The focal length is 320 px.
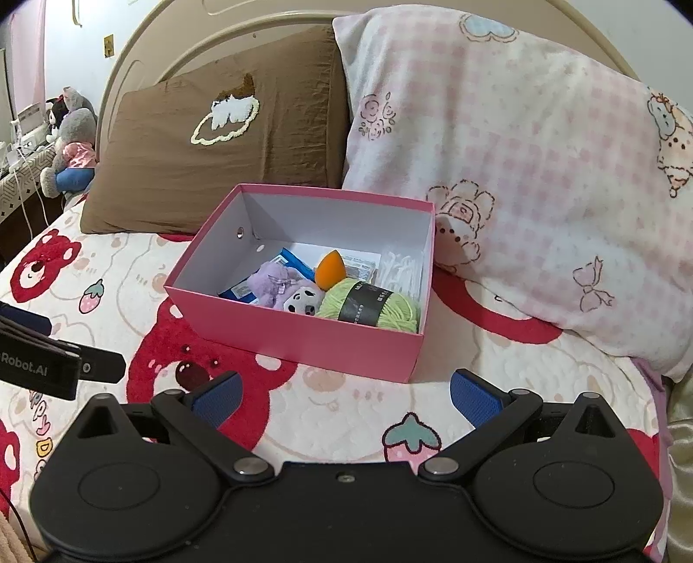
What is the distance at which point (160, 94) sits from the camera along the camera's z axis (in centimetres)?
52.3

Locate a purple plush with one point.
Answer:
(276, 283)

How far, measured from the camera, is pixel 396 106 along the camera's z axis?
0.357 m

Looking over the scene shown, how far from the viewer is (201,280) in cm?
39.1

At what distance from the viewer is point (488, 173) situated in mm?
363

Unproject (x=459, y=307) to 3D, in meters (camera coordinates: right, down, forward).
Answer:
(0.155, 0.010, 0.418)

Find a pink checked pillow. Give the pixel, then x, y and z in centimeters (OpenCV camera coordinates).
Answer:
[520, 174], at (22.0, -15.7, 34.1)

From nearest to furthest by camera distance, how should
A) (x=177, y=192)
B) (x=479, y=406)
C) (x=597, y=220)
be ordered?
(x=479, y=406) → (x=597, y=220) → (x=177, y=192)

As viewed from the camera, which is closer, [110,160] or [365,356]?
[365,356]

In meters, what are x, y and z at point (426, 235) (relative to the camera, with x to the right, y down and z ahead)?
(0.111, -0.088, 0.429)

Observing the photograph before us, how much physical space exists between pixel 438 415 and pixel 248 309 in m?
0.229

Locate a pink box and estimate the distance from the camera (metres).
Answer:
(304, 341), 0.329 metres

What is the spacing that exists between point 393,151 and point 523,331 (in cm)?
29.5

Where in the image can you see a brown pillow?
[225,160]

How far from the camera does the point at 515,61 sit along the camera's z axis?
0.885ft

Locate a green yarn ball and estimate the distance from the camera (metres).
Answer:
[367, 305], 0.340 metres

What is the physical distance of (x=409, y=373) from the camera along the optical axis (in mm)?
335

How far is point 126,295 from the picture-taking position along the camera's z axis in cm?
45.8

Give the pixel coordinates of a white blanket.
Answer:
[497,367]

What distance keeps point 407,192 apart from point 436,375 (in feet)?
0.797

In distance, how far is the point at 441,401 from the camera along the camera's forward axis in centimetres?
33.7

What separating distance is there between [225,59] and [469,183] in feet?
1.628

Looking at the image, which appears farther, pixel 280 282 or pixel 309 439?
pixel 280 282
